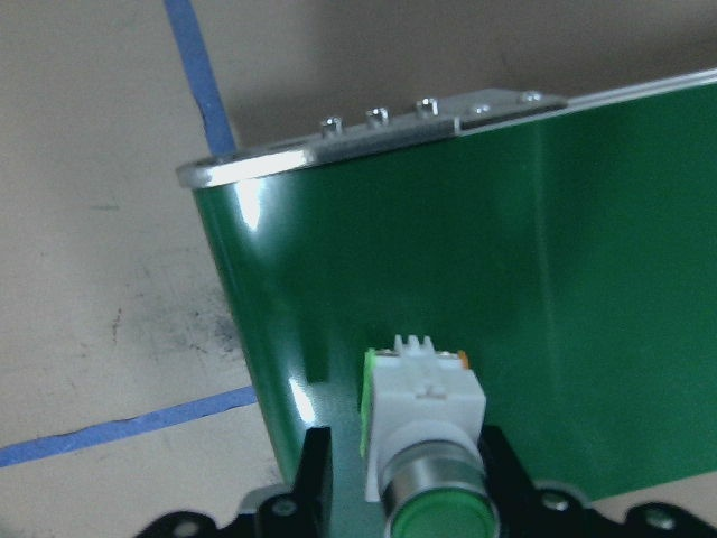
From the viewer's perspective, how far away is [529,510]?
0.364 feet

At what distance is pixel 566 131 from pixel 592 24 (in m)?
0.088

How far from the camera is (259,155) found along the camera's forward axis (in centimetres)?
14.7

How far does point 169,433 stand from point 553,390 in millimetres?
183

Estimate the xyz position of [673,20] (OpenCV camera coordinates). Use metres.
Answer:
(0.129, -0.102, 0.215)

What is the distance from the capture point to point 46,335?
0.761ft

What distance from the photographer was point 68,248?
220 mm

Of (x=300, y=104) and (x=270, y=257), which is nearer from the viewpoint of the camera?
(x=270, y=257)

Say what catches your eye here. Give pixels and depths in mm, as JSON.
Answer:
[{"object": "button", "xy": [429, 448], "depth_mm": 127}]

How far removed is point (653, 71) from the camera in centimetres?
22.1

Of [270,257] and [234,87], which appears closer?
[270,257]

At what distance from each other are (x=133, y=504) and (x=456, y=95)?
0.256 m

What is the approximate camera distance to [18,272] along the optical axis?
0.221 meters

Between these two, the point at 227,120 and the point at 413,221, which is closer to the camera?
the point at 413,221

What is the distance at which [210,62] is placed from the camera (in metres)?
0.202

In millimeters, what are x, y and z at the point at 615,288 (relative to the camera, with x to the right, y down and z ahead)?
(85, 8, 175)

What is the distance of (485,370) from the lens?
0.179m

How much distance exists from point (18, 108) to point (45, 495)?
19.0cm
